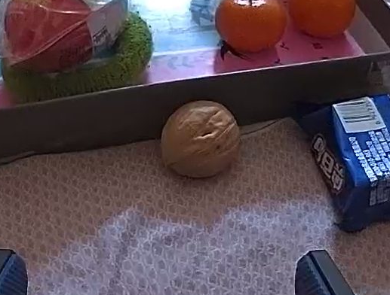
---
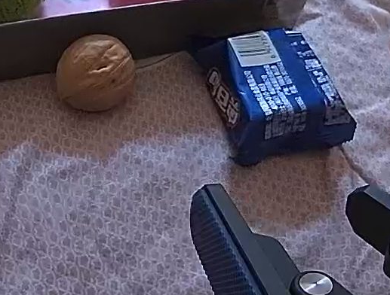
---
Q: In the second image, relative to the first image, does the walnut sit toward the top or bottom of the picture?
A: top
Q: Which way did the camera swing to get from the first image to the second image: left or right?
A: right
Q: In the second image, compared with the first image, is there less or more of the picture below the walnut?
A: more
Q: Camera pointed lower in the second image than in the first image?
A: yes
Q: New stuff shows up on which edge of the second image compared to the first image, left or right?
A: right
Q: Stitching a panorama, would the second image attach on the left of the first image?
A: no
